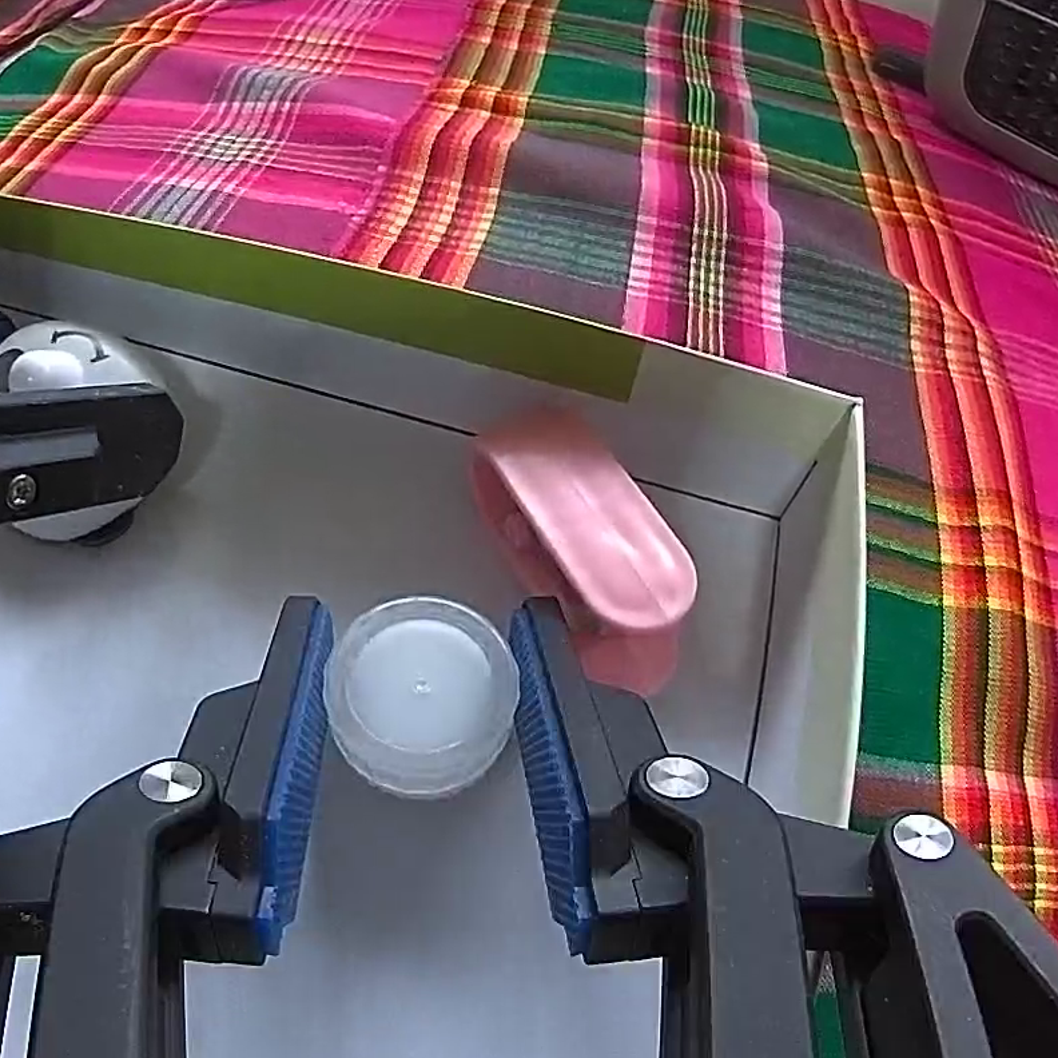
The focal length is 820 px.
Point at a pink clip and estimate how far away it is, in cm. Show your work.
Location: (577, 525)
Endpoints: (530, 592), (650, 503)
Span in pixels = sqrt((650 - 530)**2 + (592 - 503)**2) = 149 px
Physical span ~ 2.3 cm
Depth = focal length * physical span / span in pixels = 820 * 2.3 / 149 = 12.7 cm
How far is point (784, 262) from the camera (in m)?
0.192
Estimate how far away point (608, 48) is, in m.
0.274
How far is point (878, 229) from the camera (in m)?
0.209
